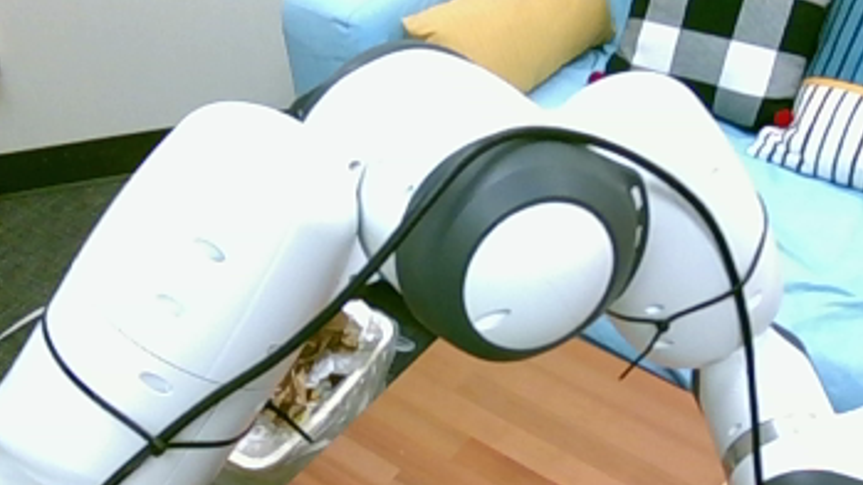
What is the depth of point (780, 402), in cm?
76.0
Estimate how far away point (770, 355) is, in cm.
57.0
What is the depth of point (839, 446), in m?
0.727
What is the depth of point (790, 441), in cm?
73.6
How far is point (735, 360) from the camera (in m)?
0.562
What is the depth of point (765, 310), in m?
0.553
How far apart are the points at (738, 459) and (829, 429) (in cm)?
7.0
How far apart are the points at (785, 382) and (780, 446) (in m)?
0.061
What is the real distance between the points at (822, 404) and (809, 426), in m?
0.034
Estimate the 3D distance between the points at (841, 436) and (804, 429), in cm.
2.6
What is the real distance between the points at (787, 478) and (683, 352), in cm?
21.3
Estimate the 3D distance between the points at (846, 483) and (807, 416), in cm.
5.9
